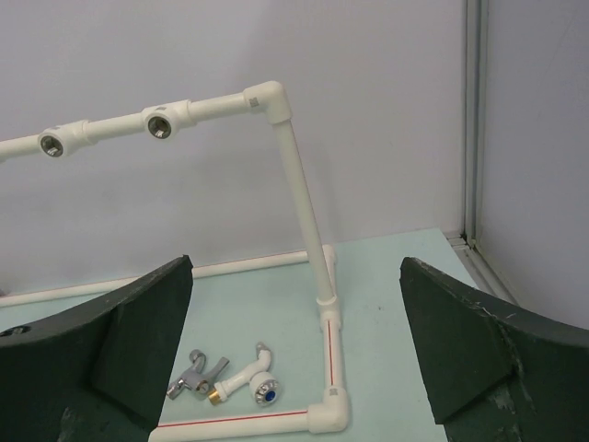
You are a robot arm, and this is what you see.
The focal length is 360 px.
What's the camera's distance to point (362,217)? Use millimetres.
788 mm

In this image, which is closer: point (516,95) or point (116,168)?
point (516,95)

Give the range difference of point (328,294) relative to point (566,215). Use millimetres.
121 mm

